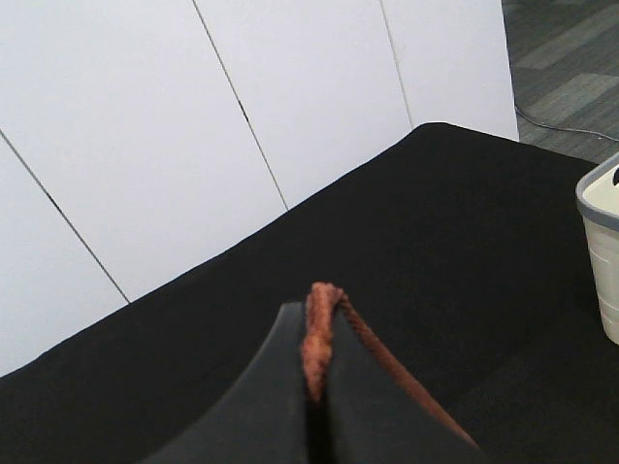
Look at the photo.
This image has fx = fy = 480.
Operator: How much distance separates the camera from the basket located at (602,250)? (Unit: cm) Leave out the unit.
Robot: 50.8
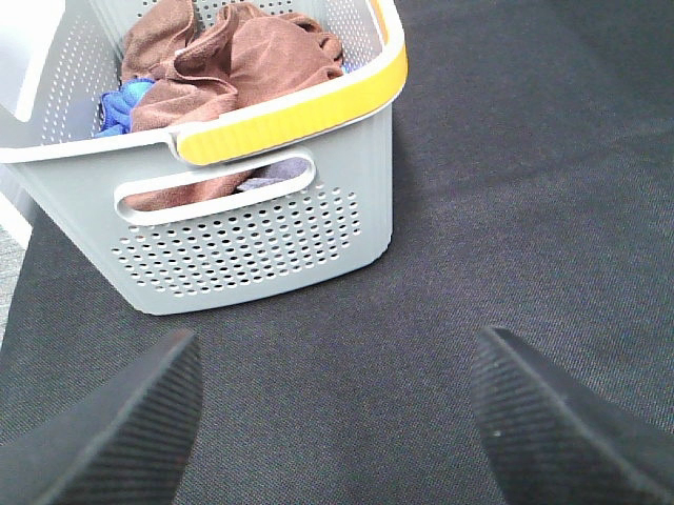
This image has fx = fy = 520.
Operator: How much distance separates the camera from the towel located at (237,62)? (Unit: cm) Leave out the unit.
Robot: 52.6
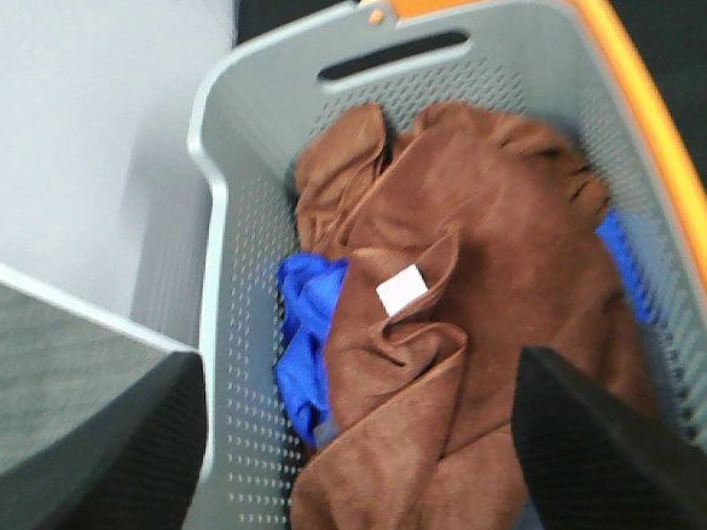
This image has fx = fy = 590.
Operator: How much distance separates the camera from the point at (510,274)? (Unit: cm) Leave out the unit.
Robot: 39.9
